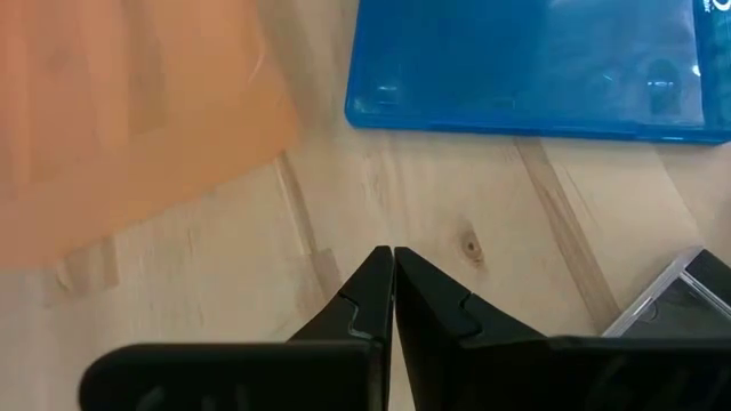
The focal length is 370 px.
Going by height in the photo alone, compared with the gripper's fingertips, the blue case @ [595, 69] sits higher.
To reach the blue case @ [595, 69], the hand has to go right.
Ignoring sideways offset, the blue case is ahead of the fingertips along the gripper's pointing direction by 88 mm.
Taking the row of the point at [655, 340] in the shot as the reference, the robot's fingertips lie above it.
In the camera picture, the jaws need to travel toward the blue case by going up.
